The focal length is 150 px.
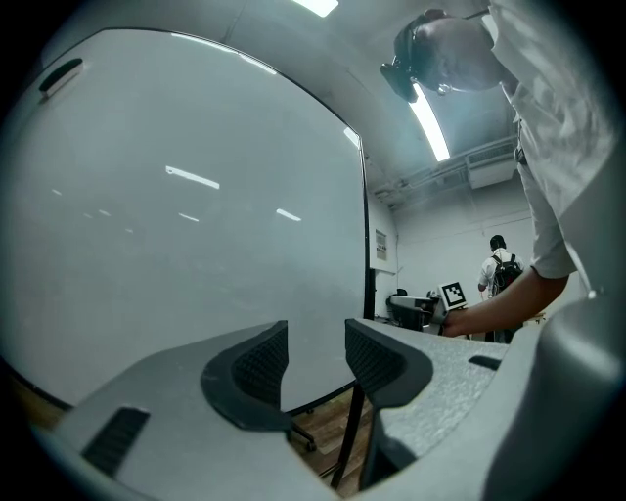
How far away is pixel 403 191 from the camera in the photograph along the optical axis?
276.3cm

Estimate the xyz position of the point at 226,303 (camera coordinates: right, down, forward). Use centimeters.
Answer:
(-12.2, 7.6, 17.9)

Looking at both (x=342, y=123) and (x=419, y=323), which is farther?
(x=342, y=123)

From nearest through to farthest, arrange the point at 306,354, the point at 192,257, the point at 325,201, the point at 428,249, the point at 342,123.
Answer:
the point at 192,257 < the point at 306,354 < the point at 325,201 < the point at 342,123 < the point at 428,249

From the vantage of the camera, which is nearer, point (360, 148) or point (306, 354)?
point (306, 354)

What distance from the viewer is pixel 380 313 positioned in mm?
2565

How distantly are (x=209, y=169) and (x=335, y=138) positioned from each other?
0.41 metres

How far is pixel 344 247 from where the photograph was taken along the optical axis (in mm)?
352

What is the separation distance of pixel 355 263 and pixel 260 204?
0.26 m

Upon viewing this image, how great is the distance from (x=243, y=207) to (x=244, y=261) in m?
0.08

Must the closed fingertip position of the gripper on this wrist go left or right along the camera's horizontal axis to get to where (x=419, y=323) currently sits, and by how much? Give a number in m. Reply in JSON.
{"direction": "right", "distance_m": 0.251}

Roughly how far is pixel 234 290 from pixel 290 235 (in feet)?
0.42

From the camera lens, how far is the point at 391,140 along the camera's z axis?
1956mm

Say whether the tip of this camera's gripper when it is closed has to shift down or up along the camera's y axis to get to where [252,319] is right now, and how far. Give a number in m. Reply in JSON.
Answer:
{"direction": "down", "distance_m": 0.052}

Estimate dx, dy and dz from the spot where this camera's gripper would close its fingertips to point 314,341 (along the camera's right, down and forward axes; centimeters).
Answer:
(-1.0, 12.5, 14.5)

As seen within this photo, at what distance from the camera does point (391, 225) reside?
3279 millimetres

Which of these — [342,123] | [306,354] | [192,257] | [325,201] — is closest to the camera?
[192,257]

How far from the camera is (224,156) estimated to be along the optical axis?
0.20 meters

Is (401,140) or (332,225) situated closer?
(332,225)

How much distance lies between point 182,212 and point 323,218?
0.26m

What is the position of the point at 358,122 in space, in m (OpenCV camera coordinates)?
(0.646, -1.887, 1.775)

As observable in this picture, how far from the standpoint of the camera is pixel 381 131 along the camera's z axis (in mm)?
1850

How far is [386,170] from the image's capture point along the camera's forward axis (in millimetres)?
2522

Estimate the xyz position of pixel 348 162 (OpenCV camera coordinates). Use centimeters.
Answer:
(10.9, -28.0, 43.8)

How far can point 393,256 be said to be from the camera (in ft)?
10.09

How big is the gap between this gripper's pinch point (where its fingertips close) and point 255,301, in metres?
0.14

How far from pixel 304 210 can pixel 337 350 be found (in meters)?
0.31
